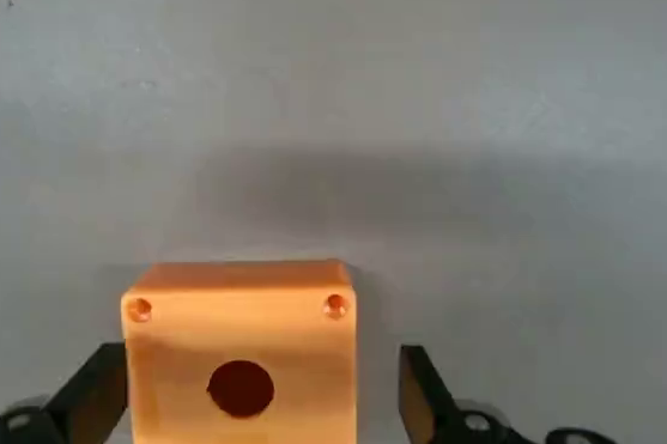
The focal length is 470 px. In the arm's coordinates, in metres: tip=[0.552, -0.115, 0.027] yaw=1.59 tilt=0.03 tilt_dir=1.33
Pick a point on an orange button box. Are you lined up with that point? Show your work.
Orange button box: at (241, 369)
Spot straight below the gripper: (266, 352)
Offset right in the picture ≈ -0.008 m
Offset up in the picture ≈ -0.006 m
Picture right, in the arm's axes = (cos(yaw), sin(yaw)) = (cos(1.59), sin(1.59)) = (-0.019, 1.000)
Picture up, in the arm's axes = (-sin(yaw), cos(yaw)) = (-1.000, -0.019)
Move = offset right × picture right + offset up × picture up = -0.008 × (-0.019, 1.000) + (-0.006) × (-1.000, -0.019) = (0.006, -0.008) m
New position = tip + move = (0.552, -0.115) + (0.006, -0.008) = (0.558, -0.123) m
Length of the move = √(0.006² + (-0.008)²) = 0.010 m
Lined up (within 0.02 m)? 0.010 < 0.02, so yes
